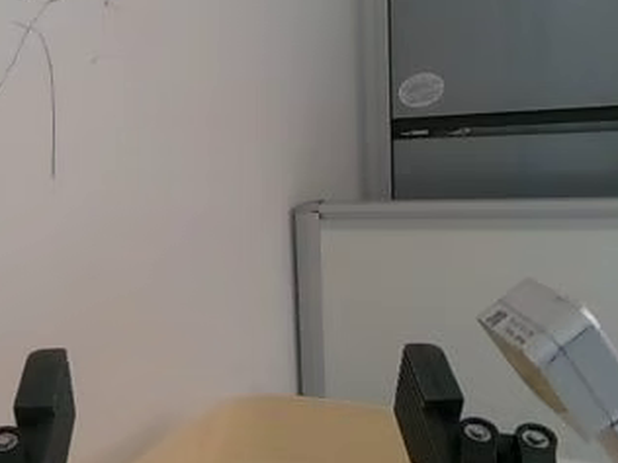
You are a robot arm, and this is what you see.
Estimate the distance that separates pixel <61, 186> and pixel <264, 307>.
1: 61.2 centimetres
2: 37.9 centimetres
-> 2
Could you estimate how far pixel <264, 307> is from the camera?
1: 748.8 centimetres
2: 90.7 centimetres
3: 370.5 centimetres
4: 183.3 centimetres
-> 2
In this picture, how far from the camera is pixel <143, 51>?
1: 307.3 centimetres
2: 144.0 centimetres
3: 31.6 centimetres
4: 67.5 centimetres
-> 4
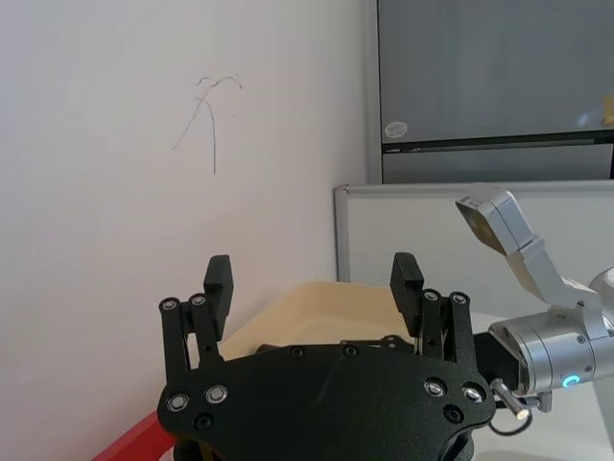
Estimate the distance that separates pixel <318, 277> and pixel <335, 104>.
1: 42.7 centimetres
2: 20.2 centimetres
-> 1
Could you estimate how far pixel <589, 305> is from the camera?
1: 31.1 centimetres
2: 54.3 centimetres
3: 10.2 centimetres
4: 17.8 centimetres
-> 1
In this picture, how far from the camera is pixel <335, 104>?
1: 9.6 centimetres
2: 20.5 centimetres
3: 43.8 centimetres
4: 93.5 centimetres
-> 4
